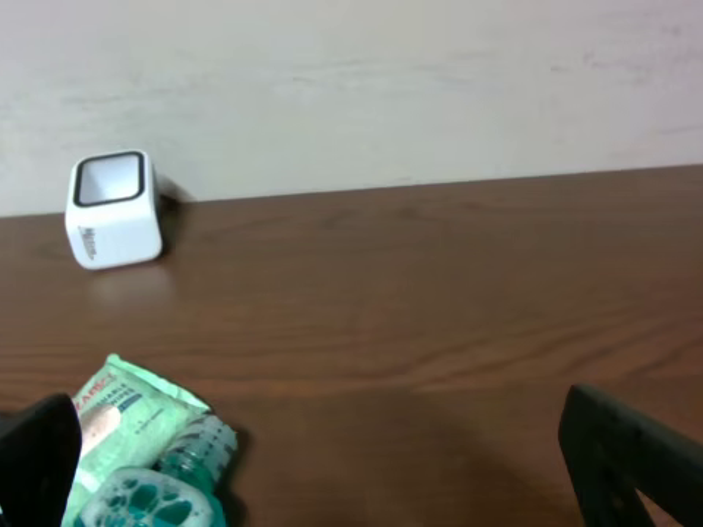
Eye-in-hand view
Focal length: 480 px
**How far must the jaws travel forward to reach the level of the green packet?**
About 14.9 cm

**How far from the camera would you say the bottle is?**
About 22.6 cm

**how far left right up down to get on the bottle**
Left by 8.0 cm, down by 12.6 cm

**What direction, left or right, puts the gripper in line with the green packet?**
Left

